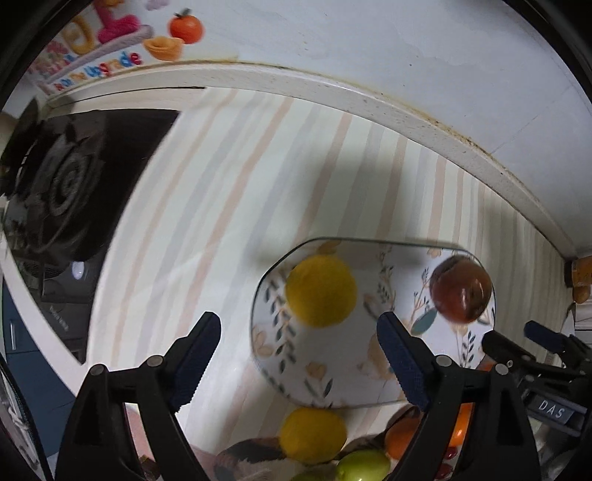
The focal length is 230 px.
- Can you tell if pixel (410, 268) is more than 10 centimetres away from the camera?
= Yep.
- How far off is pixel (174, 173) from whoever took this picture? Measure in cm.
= 23.7
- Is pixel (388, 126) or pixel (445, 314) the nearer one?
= pixel (445, 314)
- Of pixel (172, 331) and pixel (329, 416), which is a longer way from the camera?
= pixel (172, 331)
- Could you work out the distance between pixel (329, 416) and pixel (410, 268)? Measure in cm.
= 16.4
